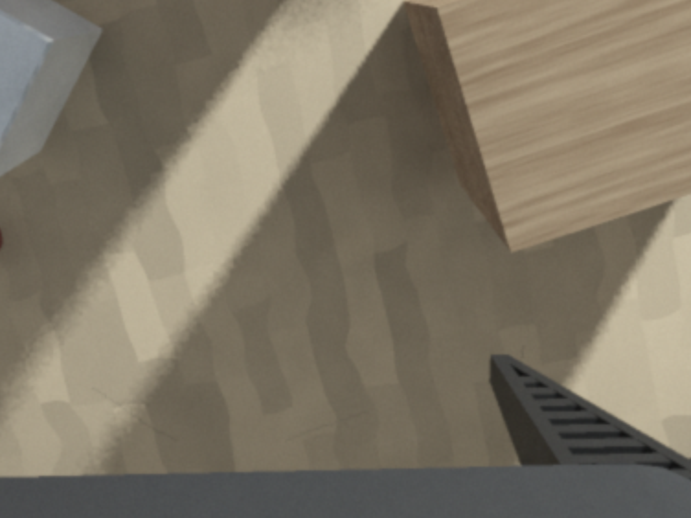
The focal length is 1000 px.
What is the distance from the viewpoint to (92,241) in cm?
23.9

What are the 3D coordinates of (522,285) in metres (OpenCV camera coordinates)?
(0.043, 0.007, 0.246)

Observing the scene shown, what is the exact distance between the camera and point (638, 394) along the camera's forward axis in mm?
255

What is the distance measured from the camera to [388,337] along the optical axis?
249mm

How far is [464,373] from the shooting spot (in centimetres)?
25.2

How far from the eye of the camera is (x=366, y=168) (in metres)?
0.237

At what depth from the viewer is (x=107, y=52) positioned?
8.97 inches

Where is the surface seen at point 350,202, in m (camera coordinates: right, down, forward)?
(0.001, -0.013, 0.239)

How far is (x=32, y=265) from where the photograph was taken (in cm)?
24.0

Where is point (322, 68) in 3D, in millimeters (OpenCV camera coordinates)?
(-5, -44, 231)

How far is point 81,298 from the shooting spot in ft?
0.797

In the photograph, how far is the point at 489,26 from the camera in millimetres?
169
